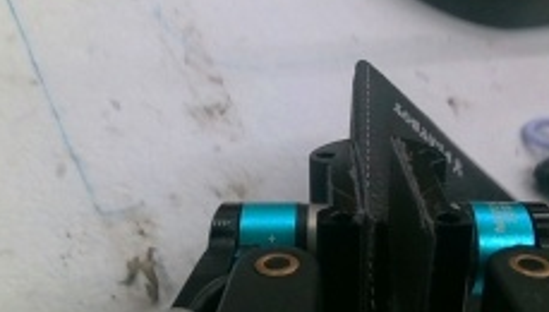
For this image, determine the depth of pixel x=8, y=32.
a. 29.1 cm
b. 13.8 cm
c. 20.0 cm
d. 9.4 cm
Answer: c
which is deeper pixel x=334, y=310 or pixel x=408, y=44
a. pixel x=334, y=310
b. pixel x=408, y=44
Answer: b
Camera distance of pixel x=221, y=70?
a. 103.0 cm
b. 223.9 cm
c. 21.8 cm
d. 47.3 cm
Answer: c
From where this photo was taken, how far away is pixel x=92, y=188?
a. 26.6 cm
b. 16.6 cm
Answer: b
Depth reading at pixel x=406, y=10?
a. 275.4 cm
b. 29.5 cm
c. 62.1 cm
d. 130.8 cm
Answer: b
